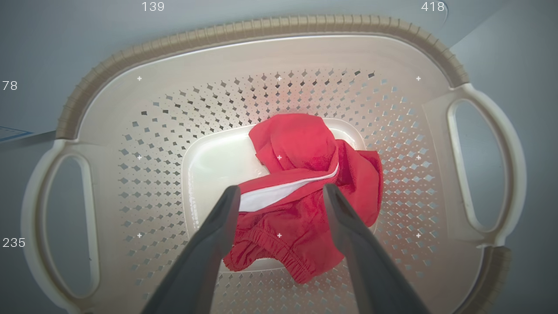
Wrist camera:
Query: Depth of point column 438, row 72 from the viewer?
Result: 5.5 inches.
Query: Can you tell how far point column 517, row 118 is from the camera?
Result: 12.7 inches.
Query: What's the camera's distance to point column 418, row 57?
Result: 5.7 inches.
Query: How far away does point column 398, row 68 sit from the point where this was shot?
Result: 6.3 inches.
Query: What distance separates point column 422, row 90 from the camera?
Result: 6.1 inches.
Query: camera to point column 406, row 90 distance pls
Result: 6.5 inches.
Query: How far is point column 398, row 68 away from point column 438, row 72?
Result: 1.1 inches.
